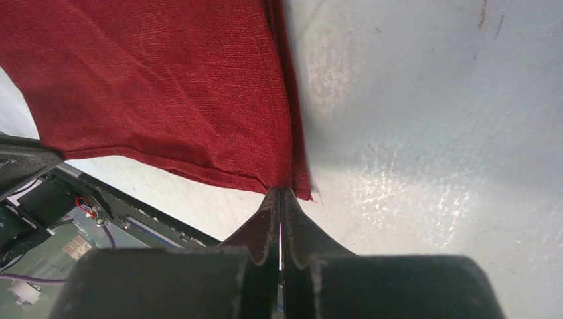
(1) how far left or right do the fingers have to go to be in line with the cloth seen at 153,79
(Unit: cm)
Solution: It comes to 7.8 cm left.
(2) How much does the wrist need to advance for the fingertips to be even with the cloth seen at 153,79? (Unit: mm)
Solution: Still 67 mm.
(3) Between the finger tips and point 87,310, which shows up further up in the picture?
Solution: The finger tips are further up in the picture.
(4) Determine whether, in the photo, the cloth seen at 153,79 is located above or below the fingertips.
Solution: In the photo, the cloth seen at 153,79 is above the fingertips.
